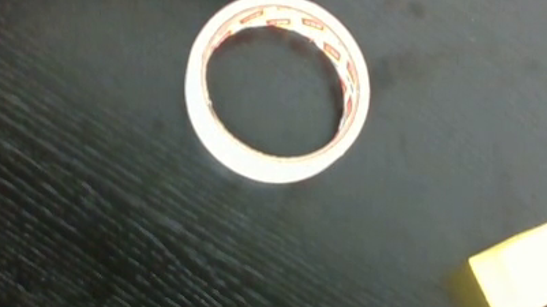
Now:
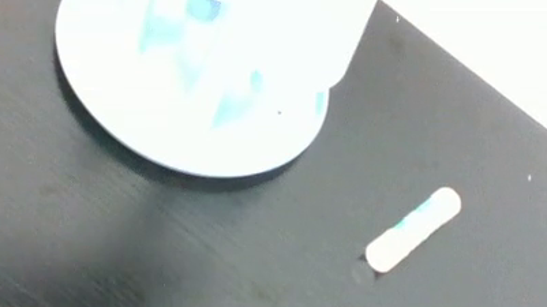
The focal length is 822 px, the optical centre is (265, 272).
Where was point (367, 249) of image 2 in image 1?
out of view
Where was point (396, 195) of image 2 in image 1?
out of view
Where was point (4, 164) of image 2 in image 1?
out of view
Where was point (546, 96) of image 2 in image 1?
out of view
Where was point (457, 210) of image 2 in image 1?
out of view
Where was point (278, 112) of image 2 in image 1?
out of view
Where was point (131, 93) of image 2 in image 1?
out of view
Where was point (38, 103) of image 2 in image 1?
out of view
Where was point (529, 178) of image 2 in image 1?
out of view
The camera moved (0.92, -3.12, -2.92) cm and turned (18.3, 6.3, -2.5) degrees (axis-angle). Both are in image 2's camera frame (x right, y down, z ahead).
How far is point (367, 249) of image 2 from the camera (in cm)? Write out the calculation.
In image 1: out of view, so can't triangulate
Depth ≈ 55.7 cm
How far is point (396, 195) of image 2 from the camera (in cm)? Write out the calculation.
In image 1: out of view, so can't triangulate
Depth ≈ 59.4 cm
